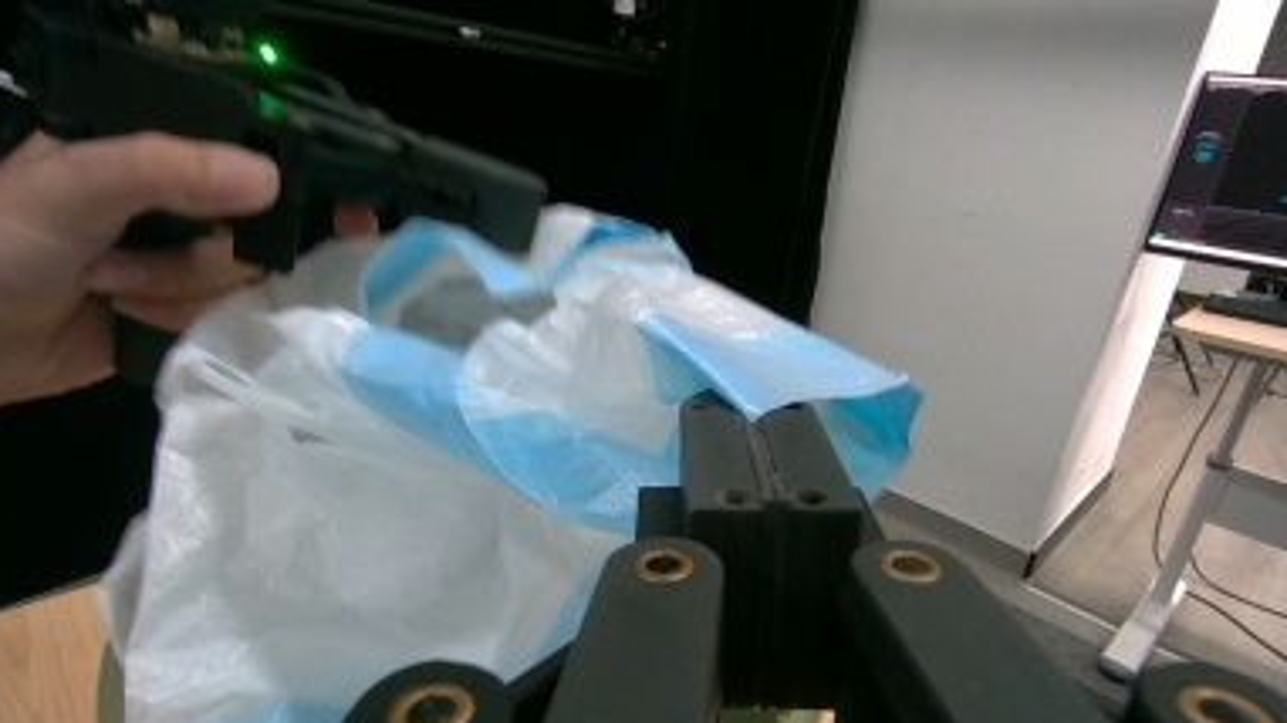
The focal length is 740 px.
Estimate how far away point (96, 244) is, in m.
0.200
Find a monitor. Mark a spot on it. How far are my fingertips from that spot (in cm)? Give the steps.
Where the fingertips would meet: at (735, 447), depth ≈ 11.2 cm
Monitor: at (1278, 194), depth ≈ 143.1 cm
Ahead = object depth − fingertip depth = 143.1 − 11.2 = 131.9 cm
Right of the fingertips ≈ 117.2 cm
Down from the fingertips ≈ -41.9 cm
Distance = √(ahead² + right² + down²) = √(131.9² + 117.2² + (-41.9)²) = 181.4 cm
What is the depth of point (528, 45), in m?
1.245
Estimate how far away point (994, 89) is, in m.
1.629
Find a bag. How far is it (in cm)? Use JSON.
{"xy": [376, 427], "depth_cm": 15.7}
